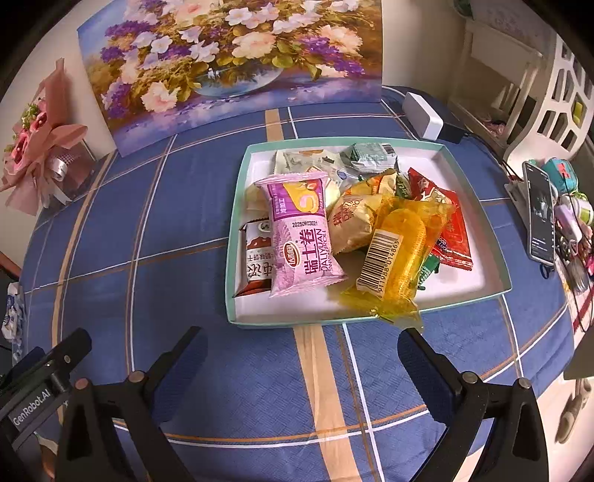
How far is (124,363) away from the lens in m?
0.19

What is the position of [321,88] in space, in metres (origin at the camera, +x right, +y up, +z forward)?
(0.040, 0.335, 0.347)

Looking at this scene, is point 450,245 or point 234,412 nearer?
point 234,412

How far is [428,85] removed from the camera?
0.40 metres

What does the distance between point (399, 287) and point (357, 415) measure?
11.9 cm

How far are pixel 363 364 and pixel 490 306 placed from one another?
167 millimetres

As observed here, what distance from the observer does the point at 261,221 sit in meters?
0.22

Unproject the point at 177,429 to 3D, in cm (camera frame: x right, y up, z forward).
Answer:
(-12.5, -17.2, 15.9)

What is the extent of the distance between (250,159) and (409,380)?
32.0 centimetres

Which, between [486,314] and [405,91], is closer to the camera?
[486,314]

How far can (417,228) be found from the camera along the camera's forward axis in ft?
0.50

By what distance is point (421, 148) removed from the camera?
0.905 ft

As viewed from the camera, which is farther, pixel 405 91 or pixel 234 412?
pixel 405 91

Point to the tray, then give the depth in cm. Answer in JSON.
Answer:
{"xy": [334, 313], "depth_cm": 20.5}

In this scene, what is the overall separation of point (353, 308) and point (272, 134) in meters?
0.30

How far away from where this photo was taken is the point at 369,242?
17.9cm

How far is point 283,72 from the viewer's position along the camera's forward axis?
0.31m

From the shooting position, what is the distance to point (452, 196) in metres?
0.25
